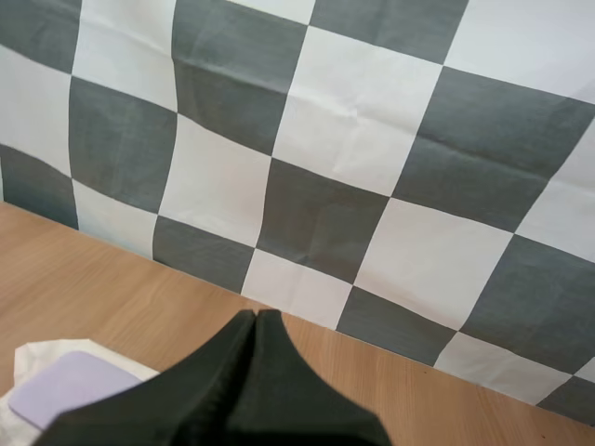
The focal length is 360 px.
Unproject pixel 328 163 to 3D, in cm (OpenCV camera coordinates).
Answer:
(3.6, -7.8, 44.5)

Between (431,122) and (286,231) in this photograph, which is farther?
(286,231)

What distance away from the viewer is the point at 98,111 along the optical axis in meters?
0.506

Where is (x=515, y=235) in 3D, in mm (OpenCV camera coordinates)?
(262, 11, 433)

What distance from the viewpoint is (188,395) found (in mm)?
60

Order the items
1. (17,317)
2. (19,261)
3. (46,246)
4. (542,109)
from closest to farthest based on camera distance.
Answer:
1. (542,109)
2. (17,317)
3. (19,261)
4. (46,246)

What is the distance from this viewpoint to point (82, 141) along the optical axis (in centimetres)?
52.9

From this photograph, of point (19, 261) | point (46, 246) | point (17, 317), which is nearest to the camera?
point (17, 317)

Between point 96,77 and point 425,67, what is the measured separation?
0.427 m

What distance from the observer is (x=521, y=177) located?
0.403m

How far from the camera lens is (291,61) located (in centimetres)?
41.4

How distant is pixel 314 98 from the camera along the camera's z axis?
42.1 cm

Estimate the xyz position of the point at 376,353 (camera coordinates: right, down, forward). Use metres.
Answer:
(0.113, 0.188, 0.532)

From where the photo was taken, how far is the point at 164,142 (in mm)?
510

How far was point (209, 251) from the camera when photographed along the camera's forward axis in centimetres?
55.3

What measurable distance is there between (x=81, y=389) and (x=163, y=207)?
11.96 inches

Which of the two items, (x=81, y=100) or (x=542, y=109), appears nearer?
(x=542, y=109)

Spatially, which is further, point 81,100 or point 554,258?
point 81,100

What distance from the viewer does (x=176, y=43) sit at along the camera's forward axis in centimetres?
43.9

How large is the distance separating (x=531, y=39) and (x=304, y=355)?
44.9 cm

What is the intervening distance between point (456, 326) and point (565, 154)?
255 millimetres

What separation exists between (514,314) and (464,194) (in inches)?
7.11

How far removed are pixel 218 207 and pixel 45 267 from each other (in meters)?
0.249
